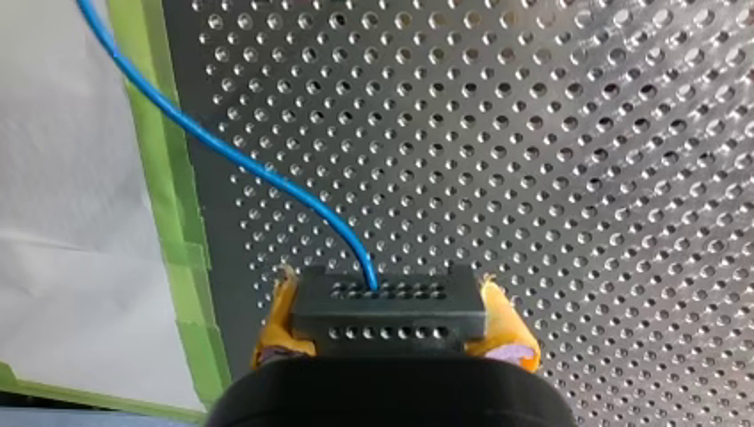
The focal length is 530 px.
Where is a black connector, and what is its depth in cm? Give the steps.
Pixel: (392, 308)
Edge pixels: (292, 310), (484, 310)
Span in pixels = 484 − 292 = 192 px
Physical span ≈ 4.1 cm
Depth = focal length × physical span ÷ span in pixels = 530 × 4.1 ÷ 192 = 11.3 cm
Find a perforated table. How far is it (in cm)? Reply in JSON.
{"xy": [577, 178], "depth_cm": 34.3}
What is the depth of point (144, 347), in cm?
53.3
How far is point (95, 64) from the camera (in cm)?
37.8
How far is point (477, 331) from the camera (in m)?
0.114
